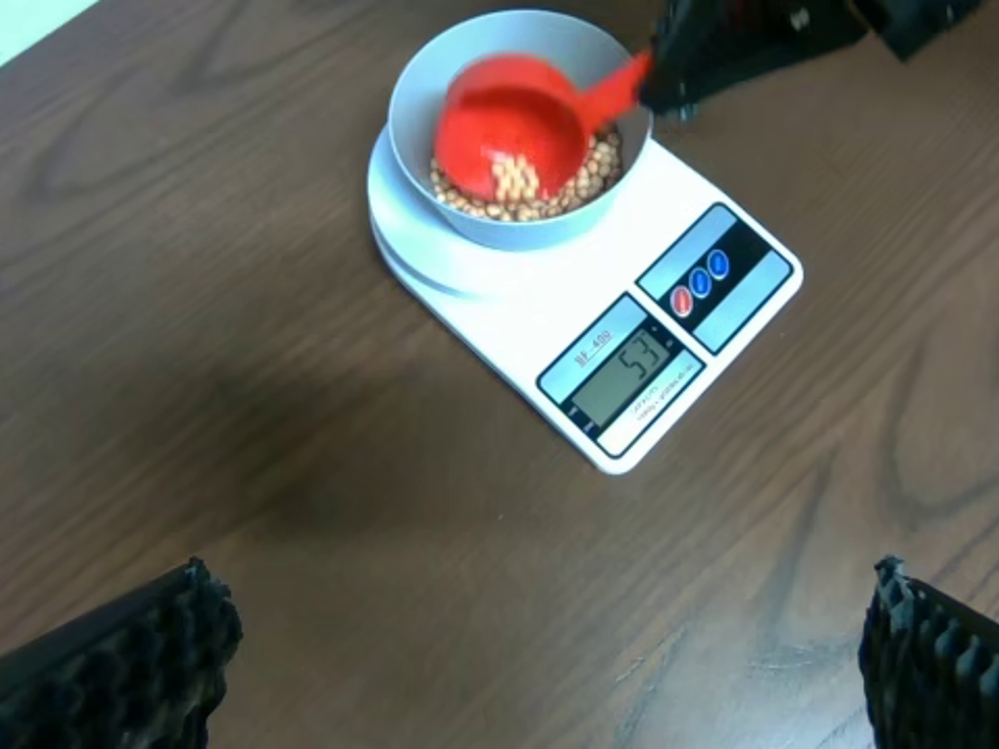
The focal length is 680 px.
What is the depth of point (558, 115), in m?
0.275
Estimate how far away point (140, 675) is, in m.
0.079
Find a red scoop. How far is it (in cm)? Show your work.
Location: (517, 111)
Opposite edges: (542, 60), (544, 193)
Size in pixels = sqrt((544 - 542)**2 + (193 - 60)**2) = 133 px
Physical size ~ 5.6 cm
Distance = focal length * physical size / size in pixels = 680 * 5.6 / 133 = 28.6 cm
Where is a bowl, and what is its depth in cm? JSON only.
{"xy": [550, 34], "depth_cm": 33.0}
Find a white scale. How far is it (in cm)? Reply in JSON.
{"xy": [562, 313], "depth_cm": 33.8}
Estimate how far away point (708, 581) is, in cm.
31.7
